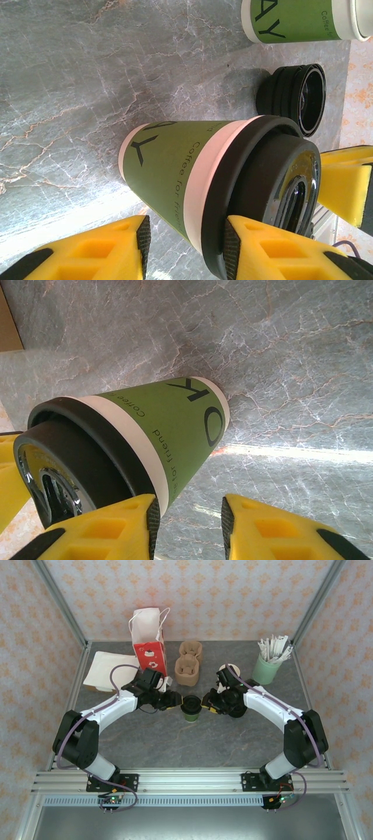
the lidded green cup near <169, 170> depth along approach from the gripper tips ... 0.032 m
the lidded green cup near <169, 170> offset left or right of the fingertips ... 0.009 m to the left
